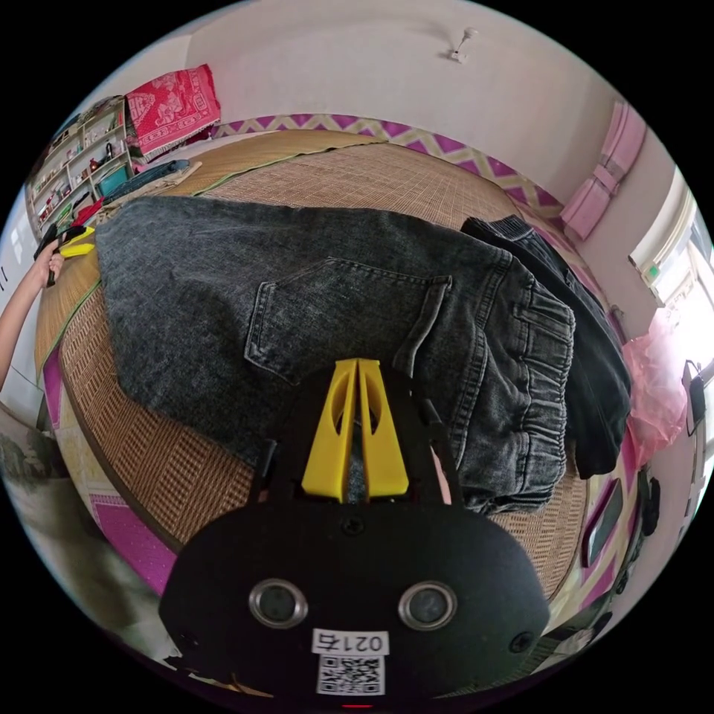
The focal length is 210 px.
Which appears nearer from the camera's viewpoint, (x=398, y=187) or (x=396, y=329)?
(x=396, y=329)

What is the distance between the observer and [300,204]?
13.44 inches

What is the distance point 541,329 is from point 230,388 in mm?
323

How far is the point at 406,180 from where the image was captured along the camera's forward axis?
1.703 feet

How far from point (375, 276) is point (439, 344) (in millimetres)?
102

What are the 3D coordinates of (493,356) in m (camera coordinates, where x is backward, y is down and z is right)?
(-0.186, -0.007, 0.131)

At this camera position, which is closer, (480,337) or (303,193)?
(480,337)

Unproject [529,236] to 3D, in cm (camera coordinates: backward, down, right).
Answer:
(-25.5, -22.0, 29.2)

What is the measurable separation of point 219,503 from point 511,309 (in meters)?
0.35

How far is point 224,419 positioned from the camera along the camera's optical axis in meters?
0.15

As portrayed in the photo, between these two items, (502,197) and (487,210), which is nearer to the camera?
(487,210)

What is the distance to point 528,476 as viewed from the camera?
137mm

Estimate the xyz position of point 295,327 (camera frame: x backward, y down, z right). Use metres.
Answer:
(-0.187, -0.033, -0.060)

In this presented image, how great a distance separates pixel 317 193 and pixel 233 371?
17.21 inches

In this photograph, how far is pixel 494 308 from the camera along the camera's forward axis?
204 millimetres

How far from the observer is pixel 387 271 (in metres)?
0.22

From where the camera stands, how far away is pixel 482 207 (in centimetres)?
54.8

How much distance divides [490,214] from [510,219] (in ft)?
1.28

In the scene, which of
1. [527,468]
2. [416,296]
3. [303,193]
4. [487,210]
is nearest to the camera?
[527,468]

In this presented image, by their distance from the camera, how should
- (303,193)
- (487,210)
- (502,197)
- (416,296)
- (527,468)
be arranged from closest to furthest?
(527,468), (416,296), (303,193), (487,210), (502,197)

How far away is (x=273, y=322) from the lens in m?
0.18

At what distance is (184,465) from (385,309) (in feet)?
0.83

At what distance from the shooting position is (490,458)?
143 mm
